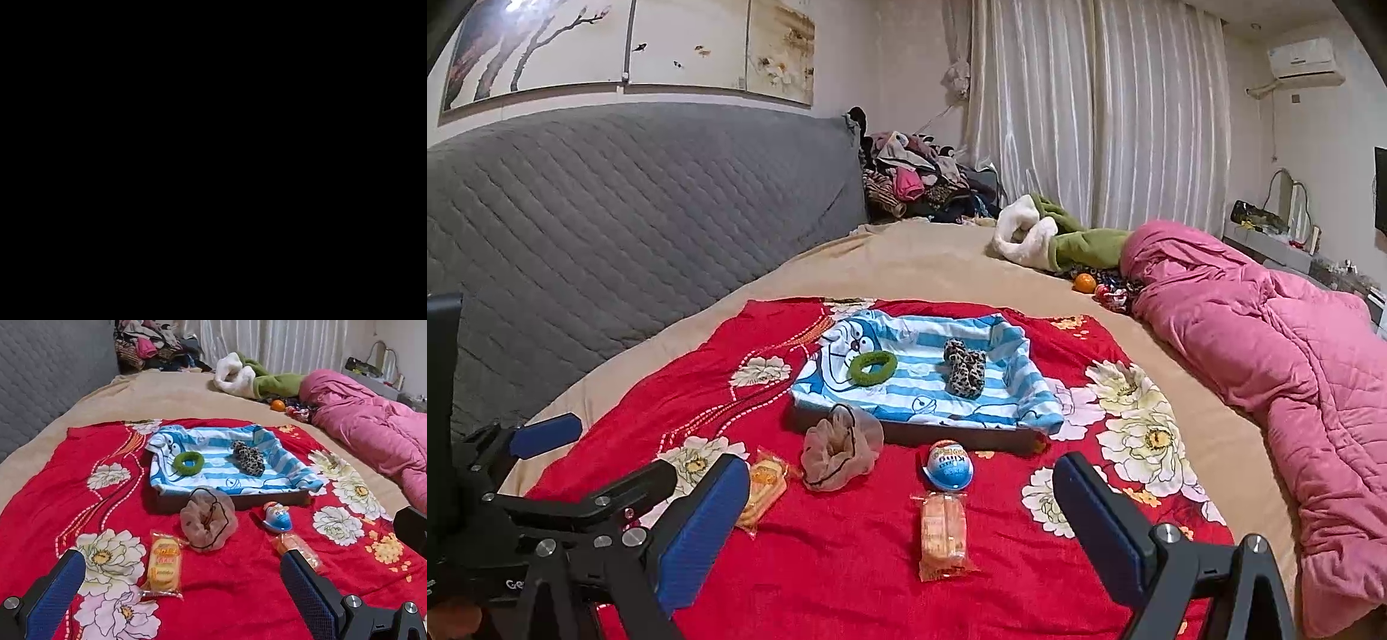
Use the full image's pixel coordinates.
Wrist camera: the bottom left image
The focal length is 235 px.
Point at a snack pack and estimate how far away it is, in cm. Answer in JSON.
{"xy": [165, 565], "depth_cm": 28.5}
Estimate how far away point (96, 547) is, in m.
0.318
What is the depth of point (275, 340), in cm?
229.0
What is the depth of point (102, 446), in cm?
58.2
